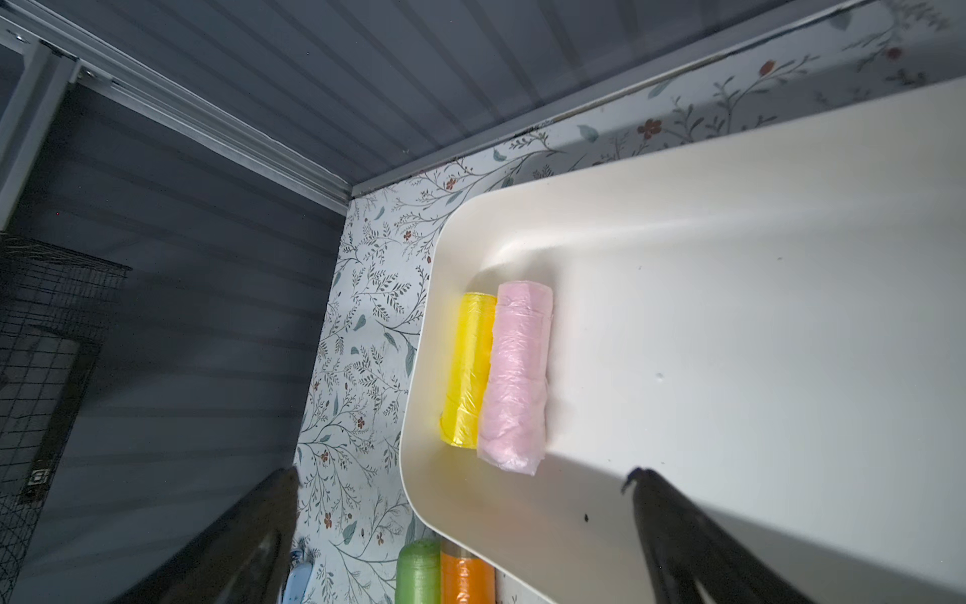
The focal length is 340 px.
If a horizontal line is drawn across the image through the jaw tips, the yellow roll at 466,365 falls above it.
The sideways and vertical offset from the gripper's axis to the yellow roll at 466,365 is 0.3 centimetres left and 9.9 centimetres down.
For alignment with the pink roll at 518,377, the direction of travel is right.
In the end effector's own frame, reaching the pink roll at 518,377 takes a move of 3.8 centimetres right, 8.3 centimetres down and 14.8 centimetres forward.
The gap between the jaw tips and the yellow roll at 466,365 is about 20.8 centimetres.
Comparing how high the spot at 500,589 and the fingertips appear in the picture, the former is lower.
